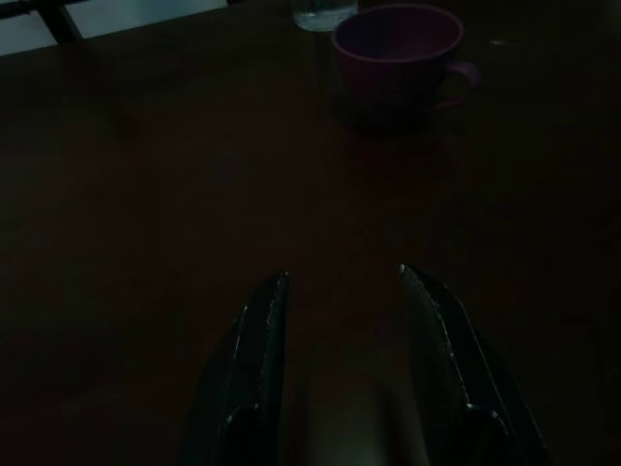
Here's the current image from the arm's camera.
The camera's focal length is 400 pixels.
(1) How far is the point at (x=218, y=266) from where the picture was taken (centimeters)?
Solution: Its depth is about 24.5 centimeters.
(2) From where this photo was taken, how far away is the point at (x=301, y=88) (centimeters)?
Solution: 37.8 centimeters from the camera.
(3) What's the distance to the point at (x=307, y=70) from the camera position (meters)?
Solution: Close to 0.399 meters.
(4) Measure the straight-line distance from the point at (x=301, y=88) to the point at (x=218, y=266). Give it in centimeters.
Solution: Approximately 21.2 centimeters.
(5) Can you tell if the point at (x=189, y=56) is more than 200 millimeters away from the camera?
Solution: yes
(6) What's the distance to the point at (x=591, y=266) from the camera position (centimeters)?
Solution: Roughly 20.8 centimeters.
